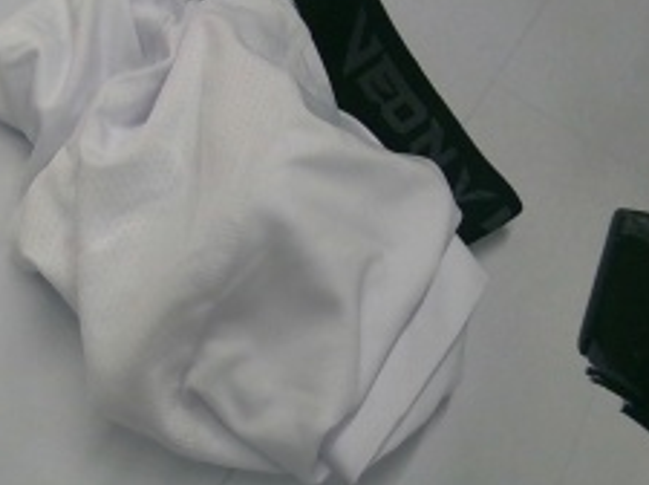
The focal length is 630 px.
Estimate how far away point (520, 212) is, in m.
0.243
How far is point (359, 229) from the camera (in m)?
0.174
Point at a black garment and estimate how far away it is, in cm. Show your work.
Position in the image: (408, 105)
Edge pixels: (365, 123), (429, 79)
Span in the image = √((429 - 365)² + (123 - 79)²) = 78 px
Physical span ≈ 3.1 cm
Distance = focal length · physical span / span in the image = 630 · 3.1 / 78 = 25.0 cm
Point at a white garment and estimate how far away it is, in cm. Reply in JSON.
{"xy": [243, 272], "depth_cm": 16.4}
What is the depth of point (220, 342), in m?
0.170
